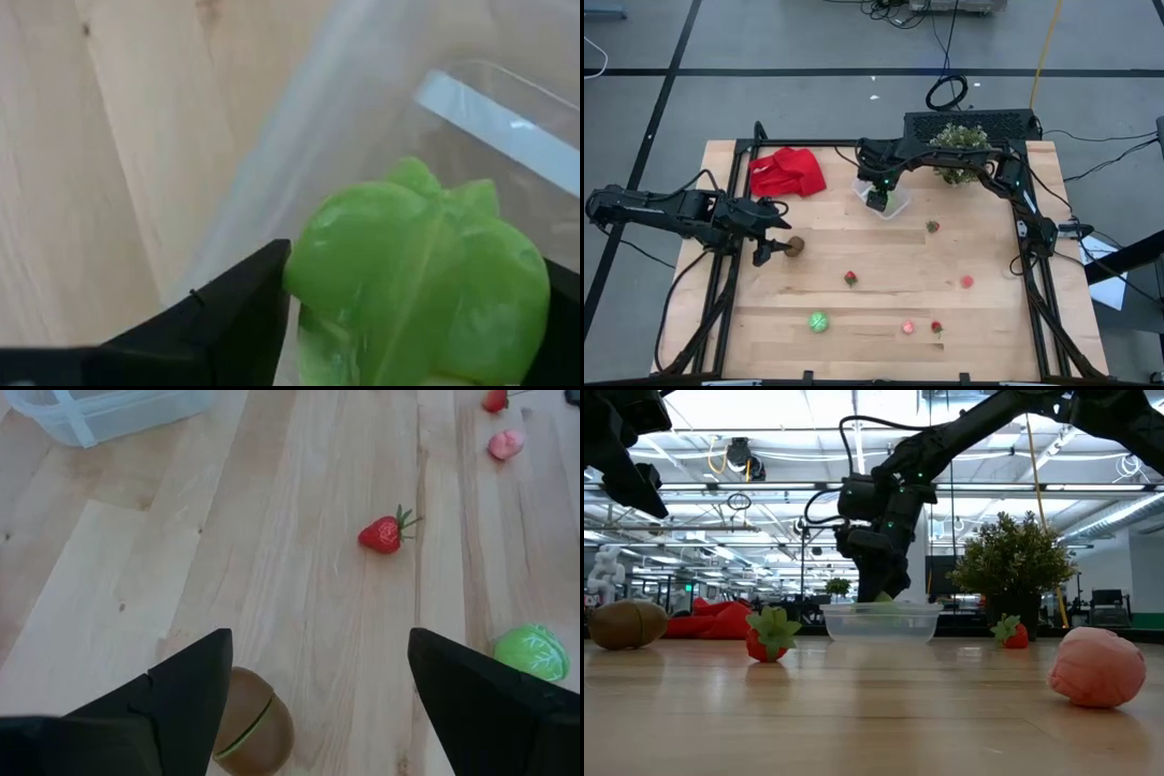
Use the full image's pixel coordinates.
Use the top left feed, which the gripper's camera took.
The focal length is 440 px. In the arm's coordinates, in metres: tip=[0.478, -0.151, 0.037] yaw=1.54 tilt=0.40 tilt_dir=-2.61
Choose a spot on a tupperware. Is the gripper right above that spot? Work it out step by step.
Tupperware: pixel (547, 96)
Where the gripper would land: (386, 256)
Gap right in the image ≈ 0.044 m
Gap up in the image ≈ 0.044 m
Image right, in the arm's axes = (cos(yaw), sin(yaw)) = (cos(1.54), sin(1.54)) = (0.031, 1.000)
Image up, in the arm's axes = (-sin(yaw), cos(yaw)) = (-1.000, 0.031)
Move = gap right * image right + gap up * image up = 0.044 * (0.031, 1.000) + 0.044 * (-1.000, 0.031) = (-0.043, 0.045) m
Target = tip + move = (0.478, -0.151) + (-0.043, 0.045) = (0.435, -0.106) m
Distance to move = sqrt((-0.043)^2 + 0.045^2) = 0.062 m
Lined up (within 0.02 m)? 0.062 >= 0.02, so no
